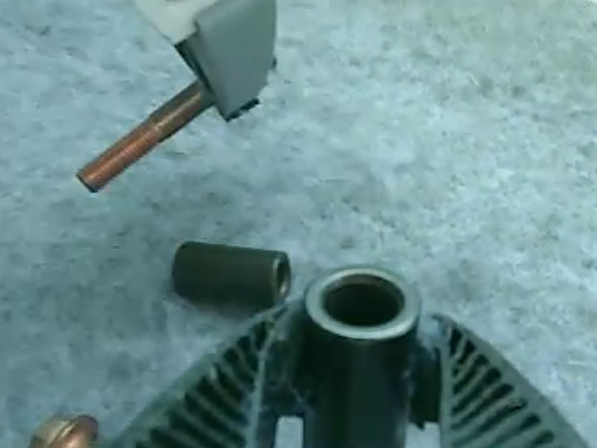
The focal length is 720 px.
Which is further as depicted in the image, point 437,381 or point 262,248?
point 262,248

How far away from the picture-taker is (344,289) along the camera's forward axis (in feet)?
0.390

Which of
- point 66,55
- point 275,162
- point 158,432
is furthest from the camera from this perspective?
point 66,55

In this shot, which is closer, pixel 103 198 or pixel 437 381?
pixel 437 381

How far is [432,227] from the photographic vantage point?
24.9cm

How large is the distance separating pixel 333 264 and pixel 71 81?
0.492 feet

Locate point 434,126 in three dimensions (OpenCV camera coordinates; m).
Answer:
(0.053, -0.038, 0.278)

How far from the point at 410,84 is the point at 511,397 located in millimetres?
212

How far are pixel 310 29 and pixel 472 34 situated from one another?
2.84 inches

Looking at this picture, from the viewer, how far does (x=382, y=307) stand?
0.120 meters

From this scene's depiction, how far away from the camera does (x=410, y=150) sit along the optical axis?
272 millimetres

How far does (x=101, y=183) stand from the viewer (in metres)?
0.236

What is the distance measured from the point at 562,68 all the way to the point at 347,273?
0.689 ft

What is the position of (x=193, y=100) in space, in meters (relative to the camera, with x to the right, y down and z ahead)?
(-0.034, -0.040, 0.238)

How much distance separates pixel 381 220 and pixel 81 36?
0.569 feet

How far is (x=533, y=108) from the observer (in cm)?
27.7

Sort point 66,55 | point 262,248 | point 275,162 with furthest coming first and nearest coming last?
point 66,55 → point 275,162 → point 262,248

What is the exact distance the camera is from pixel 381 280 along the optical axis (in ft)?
0.389

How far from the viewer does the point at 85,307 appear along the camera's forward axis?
251mm

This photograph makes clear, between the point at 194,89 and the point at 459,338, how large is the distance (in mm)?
149

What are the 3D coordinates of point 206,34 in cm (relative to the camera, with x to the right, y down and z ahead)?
(-2.3, -4.8, 18.7)

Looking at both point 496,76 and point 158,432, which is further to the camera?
point 496,76

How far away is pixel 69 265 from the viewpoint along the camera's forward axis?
26.2cm
